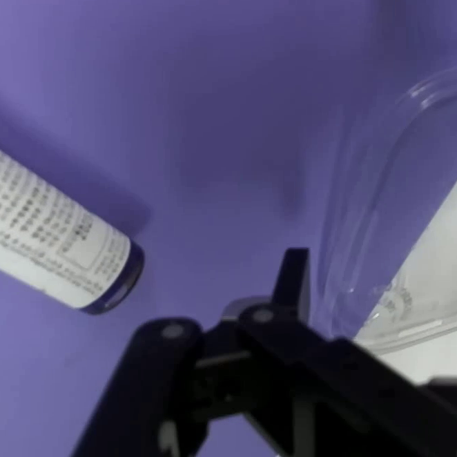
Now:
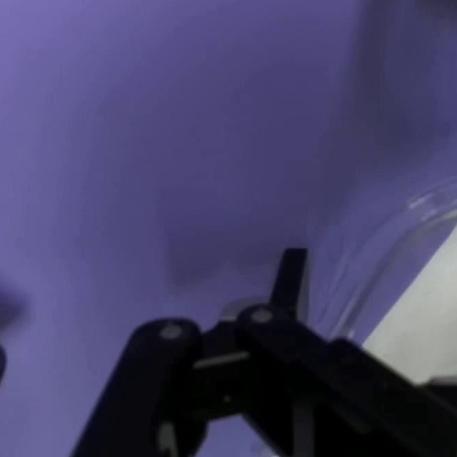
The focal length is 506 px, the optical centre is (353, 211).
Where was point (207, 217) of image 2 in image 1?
[272, 142]
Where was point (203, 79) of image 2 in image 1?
[259, 27]
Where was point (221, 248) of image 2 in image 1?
[286, 169]
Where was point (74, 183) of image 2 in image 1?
[174, 119]
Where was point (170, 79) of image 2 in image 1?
[235, 29]
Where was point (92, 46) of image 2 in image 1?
[177, 9]
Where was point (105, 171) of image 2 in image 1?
[194, 108]
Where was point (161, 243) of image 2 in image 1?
[239, 165]
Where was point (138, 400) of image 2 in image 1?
on the gripper
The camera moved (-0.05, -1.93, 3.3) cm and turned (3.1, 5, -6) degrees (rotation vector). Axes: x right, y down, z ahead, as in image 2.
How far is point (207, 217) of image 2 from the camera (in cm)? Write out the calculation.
Match in image 1: (272, 142)
Lens distortion: small
With the camera's turn undone = (272, 142) rotated by (-3.1, -5, 6) degrees = (233, 158)
Shift in y = 158 - 217 = -59 px
Pixels from centre = 158 - 211 = -53 px
Depth = (focal length * move down - pixels from centre * move ahead) / shift = (506 * (-1.93) - (-53) * 3.3) / (-59) = (-976.58 - (-174.9)) / (-59) = -801.68 / (-59) = 13.6 cm
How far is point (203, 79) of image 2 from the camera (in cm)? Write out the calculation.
Match in image 1: (259, 27)
Lens distortion: small
With the camera's turn undone = (259, 27) rotated by (-3.1, -5, 6) degrees = (233, 43)
Shift in y = 43 - 79 = -36 px
Pixels from centre = 43 - 211 = -168 px
Depth = (focal length * move down - pixels from centre * move ahead) / shift = (506 * (-1.93) - (-168) * 3.3) / (-36) = (-976.58 - (-554.4)) / (-36) = -422.18 / (-36) = 11.7 cm
